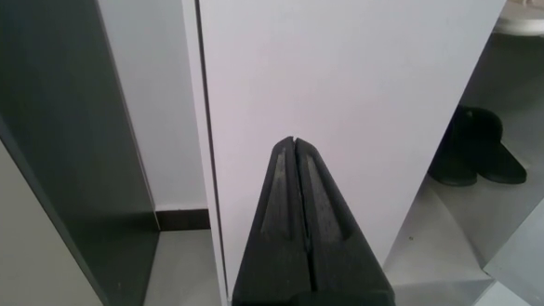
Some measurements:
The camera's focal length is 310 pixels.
From the camera, how far is pixel (99, 121)?
47.1 centimetres
Depth of pixel (87, 82) from the viewer?
43.9 centimetres
Taking pixel (29, 186) as the reference, how far behind it is pixel (533, 166) in depth?
13.3 centimetres
